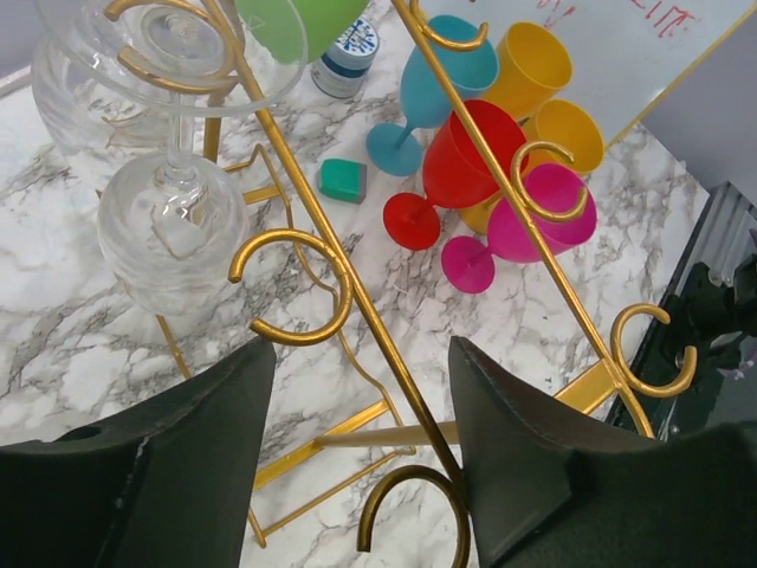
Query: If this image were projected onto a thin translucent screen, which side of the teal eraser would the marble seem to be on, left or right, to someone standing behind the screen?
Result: right
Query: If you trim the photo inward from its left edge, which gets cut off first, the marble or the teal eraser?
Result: the marble
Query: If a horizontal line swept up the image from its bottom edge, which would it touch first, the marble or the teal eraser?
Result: the marble
